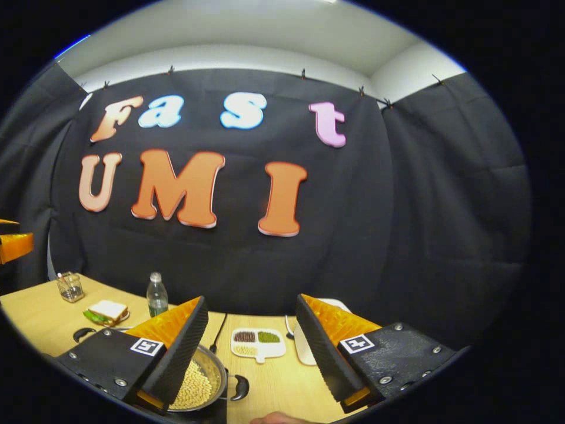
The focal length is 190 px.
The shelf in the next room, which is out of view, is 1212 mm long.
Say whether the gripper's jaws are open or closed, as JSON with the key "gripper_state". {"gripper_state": "open"}
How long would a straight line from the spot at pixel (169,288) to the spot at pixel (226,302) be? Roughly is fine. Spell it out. twenty-four centimetres
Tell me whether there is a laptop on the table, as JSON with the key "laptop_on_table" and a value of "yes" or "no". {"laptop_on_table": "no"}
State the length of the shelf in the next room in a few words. 1212 mm long
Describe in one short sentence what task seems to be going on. A gripper seems to be handling or preparing food on a table.
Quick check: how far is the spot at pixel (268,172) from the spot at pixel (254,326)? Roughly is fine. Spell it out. sixty-one centimetres
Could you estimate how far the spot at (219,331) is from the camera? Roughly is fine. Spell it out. forty-seven centimetres
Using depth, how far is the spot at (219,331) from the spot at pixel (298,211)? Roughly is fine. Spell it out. fifty-three centimetres
